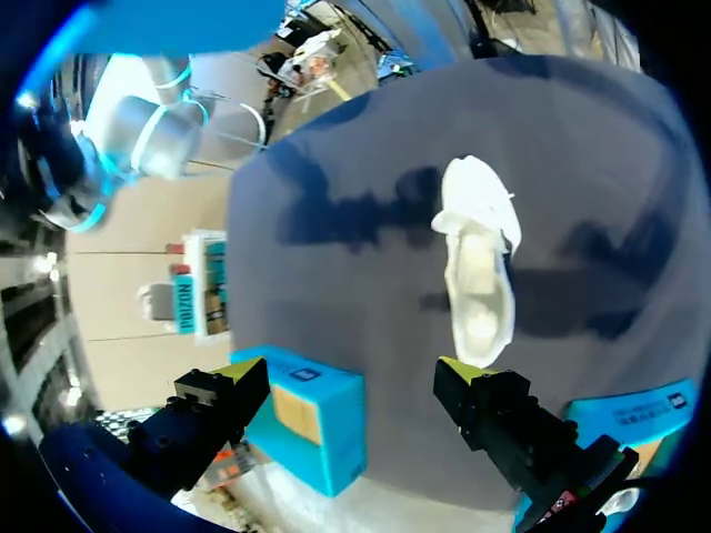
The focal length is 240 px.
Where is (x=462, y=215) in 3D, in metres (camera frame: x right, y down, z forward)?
(0.094, -0.048, 0.182)

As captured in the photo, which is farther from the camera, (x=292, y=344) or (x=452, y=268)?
(x=292, y=344)

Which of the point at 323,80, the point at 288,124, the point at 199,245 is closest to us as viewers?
the point at 199,245

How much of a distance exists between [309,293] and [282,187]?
312mm

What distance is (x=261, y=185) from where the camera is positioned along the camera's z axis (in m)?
0.682

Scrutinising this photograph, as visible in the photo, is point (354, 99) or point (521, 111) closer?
point (521, 111)

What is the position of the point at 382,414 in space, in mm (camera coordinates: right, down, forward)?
(62, 299, 425)

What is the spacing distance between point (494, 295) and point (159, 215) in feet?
7.183

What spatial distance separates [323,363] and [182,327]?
1.354m

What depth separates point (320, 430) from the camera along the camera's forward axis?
341 mm

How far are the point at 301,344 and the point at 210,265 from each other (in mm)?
1424

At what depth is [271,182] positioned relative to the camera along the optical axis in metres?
0.645

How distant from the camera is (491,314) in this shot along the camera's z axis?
24.5 centimetres

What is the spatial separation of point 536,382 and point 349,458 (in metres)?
0.403

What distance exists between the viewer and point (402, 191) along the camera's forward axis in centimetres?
39.8

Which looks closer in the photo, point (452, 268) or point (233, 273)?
point (452, 268)

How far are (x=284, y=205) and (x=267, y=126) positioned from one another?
84.66 inches

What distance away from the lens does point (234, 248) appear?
79.8 cm

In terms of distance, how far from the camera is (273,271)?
0.635 m

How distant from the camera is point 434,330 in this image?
36.7 cm

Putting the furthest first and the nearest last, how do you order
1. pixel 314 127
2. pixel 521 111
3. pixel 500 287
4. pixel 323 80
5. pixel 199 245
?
pixel 323 80, pixel 199 245, pixel 314 127, pixel 521 111, pixel 500 287

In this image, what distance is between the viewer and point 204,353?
2.017m

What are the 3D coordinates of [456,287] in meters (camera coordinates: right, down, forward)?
(0.119, 0.017, 0.253)
